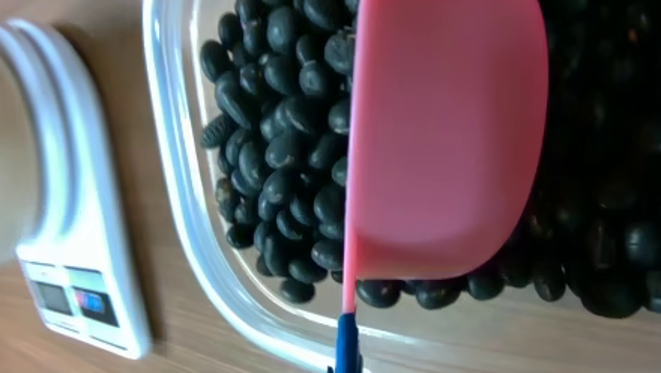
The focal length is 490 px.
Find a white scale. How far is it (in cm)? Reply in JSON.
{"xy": [75, 253], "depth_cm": 31.2}
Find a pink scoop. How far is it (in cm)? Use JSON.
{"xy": [449, 98], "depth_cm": 8.9}
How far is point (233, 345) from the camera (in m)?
0.263
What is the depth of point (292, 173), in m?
0.118
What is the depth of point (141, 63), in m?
0.265
